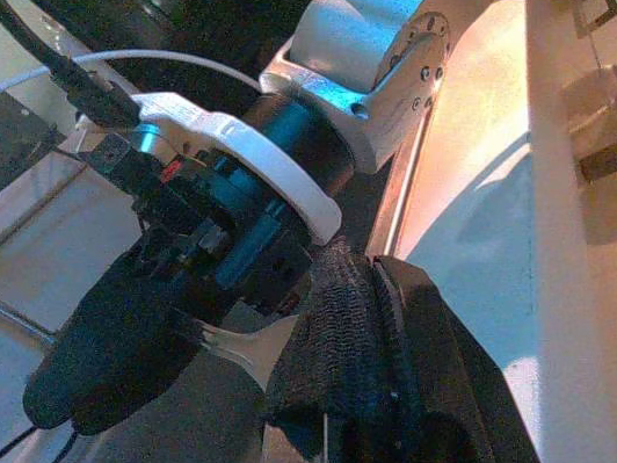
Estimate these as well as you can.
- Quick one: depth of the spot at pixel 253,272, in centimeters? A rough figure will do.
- About 15 cm
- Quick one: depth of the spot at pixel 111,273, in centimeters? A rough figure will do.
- About 17 cm
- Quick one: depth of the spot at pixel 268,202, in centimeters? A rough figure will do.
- About 16 cm
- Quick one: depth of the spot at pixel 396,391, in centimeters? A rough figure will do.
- About 6 cm
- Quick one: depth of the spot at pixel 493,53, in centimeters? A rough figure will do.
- About 31 cm
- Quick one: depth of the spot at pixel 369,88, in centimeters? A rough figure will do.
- About 17 cm
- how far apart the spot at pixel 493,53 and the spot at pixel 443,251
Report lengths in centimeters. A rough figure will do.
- About 18 cm
